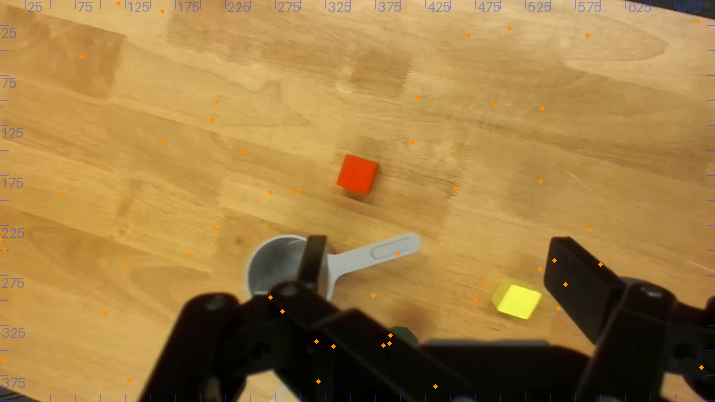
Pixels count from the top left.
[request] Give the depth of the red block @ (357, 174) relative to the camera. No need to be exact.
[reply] around 40 cm
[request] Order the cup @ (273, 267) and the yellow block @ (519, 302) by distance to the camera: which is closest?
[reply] the yellow block
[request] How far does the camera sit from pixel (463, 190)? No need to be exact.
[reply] around 42 cm
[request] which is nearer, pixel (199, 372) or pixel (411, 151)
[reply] pixel (199, 372)
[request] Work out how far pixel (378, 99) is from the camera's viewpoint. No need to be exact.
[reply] around 42 cm
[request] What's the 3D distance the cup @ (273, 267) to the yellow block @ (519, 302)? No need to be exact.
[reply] around 25 cm
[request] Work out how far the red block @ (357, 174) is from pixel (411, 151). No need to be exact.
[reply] around 6 cm
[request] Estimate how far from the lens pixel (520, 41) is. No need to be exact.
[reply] around 40 cm
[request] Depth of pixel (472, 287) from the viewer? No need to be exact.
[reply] around 42 cm
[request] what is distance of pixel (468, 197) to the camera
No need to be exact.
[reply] around 42 cm
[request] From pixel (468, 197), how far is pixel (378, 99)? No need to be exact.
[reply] around 14 cm
